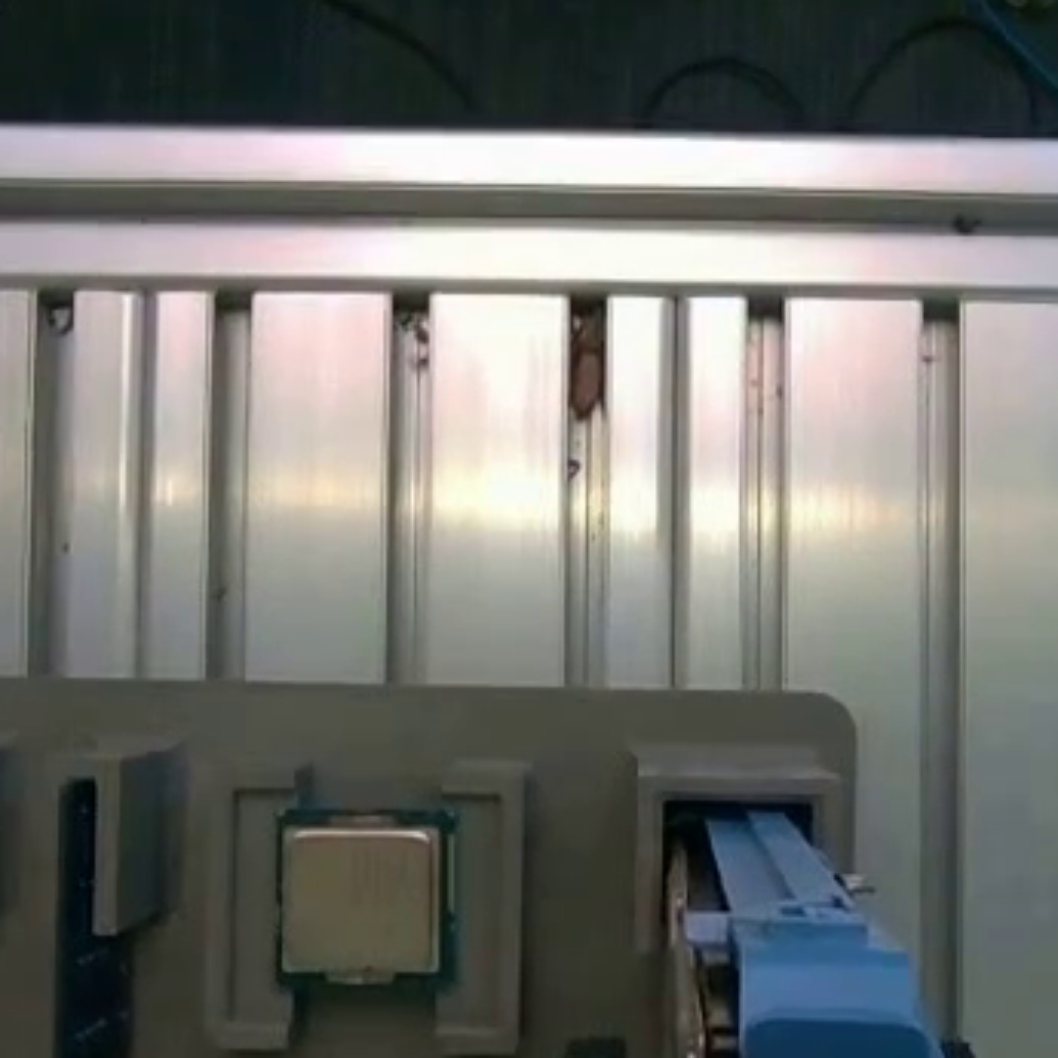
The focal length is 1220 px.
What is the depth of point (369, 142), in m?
0.274
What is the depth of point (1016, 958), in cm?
27.2
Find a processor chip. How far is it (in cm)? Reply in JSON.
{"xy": [357, 878], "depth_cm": 24.8}
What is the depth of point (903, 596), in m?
0.275
